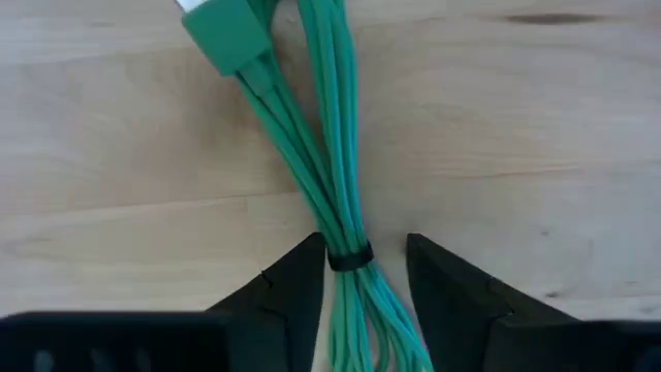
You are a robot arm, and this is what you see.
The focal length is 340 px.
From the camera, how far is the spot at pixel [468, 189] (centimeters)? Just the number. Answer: 10.7
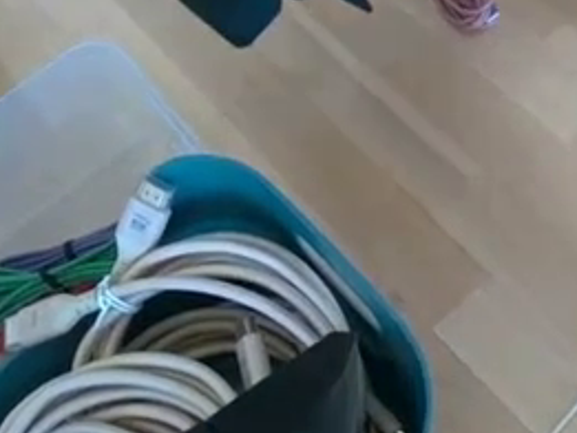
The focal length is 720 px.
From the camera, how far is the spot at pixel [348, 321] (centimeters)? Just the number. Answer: 33.6
